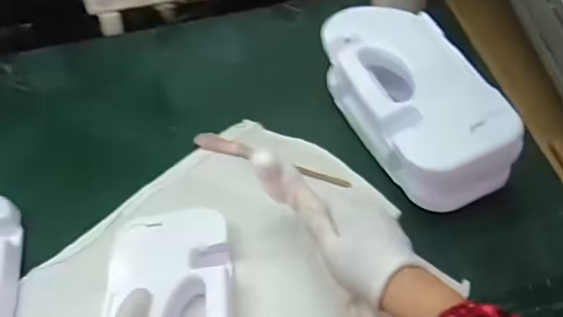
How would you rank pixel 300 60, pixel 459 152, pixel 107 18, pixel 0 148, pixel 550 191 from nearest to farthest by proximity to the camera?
pixel 459 152, pixel 550 191, pixel 300 60, pixel 0 148, pixel 107 18

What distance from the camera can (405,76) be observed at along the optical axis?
496 mm

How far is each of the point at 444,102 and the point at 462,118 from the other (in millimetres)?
27

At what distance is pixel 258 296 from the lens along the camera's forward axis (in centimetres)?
49.0

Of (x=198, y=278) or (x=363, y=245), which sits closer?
(x=363, y=245)

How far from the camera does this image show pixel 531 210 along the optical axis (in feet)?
1.559

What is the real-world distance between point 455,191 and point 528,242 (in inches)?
3.77

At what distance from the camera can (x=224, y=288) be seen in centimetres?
46.2

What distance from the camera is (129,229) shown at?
53.1cm

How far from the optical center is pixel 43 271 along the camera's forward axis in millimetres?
543

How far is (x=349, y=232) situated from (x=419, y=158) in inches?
4.21

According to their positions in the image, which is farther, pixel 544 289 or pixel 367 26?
pixel 367 26

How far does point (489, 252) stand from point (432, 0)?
1.476 ft

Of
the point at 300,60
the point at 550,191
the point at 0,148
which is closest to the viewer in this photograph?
the point at 550,191

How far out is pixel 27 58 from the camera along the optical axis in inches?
30.86

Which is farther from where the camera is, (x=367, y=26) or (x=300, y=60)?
(x=300, y=60)

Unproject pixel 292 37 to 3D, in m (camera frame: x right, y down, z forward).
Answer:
(0.020, -0.171, 0.691)

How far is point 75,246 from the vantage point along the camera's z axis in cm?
56.3

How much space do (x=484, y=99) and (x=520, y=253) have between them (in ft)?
0.549

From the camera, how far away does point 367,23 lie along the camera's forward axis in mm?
563

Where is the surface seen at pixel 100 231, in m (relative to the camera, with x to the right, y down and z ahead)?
(-0.204, 0.085, 0.575)

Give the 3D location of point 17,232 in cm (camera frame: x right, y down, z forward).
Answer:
(-28.8, 8.5, 56.8)

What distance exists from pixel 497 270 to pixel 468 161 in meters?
0.129
